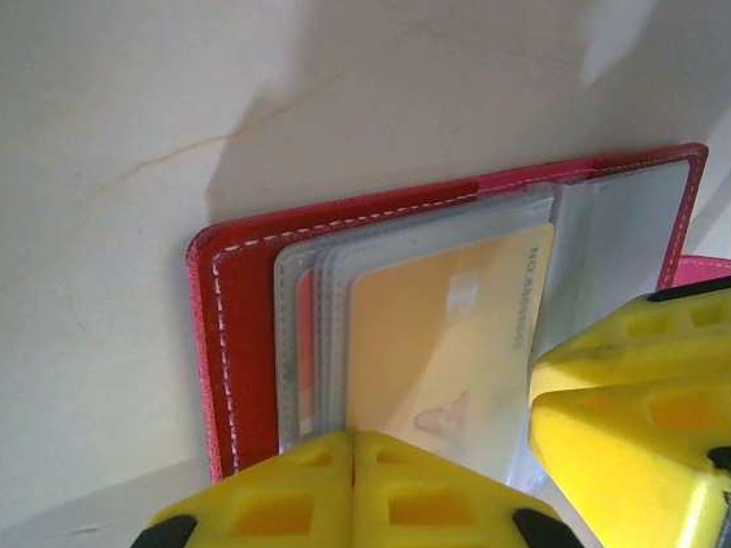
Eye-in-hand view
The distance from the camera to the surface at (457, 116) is 9.7 centimetres.
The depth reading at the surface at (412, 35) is 8.4 centimetres.
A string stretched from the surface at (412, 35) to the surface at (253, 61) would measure 2.9 centimetres.
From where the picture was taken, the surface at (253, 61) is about 6.9 centimetres away.
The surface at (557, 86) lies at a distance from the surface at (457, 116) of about 3.1 centimetres.
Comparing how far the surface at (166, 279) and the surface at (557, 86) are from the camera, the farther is the surface at (557, 86).
